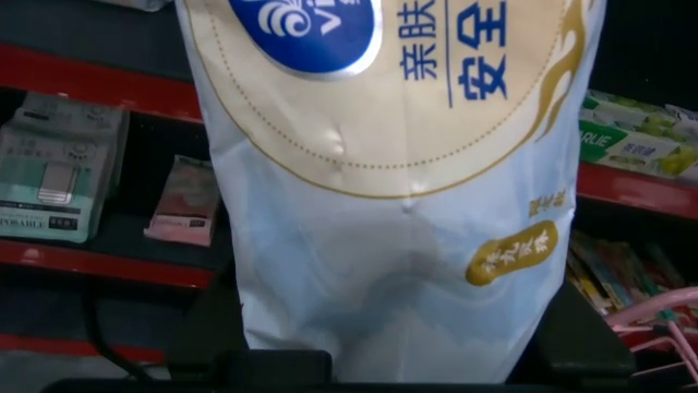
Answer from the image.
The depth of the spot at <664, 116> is 45.8 cm.
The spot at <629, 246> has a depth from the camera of 94.8 cm.
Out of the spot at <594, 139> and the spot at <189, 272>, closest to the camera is the spot at <594, 139>.
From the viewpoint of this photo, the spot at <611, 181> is 43.9 cm away.
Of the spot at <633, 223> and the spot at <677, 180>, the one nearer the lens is the spot at <677, 180>.
